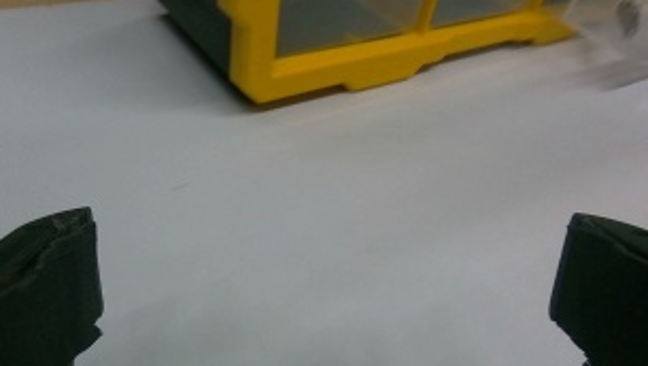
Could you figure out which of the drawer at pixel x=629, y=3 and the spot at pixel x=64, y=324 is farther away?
The drawer at pixel x=629, y=3.
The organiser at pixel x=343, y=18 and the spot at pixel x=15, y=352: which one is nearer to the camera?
The spot at pixel x=15, y=352.
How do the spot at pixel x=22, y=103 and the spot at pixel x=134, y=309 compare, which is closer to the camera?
The spot at pixel x=134, y=309.
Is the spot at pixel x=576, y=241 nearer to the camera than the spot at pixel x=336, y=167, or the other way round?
The spot at pixel x=576, y=241.
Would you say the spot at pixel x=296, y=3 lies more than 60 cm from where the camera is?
Nope.
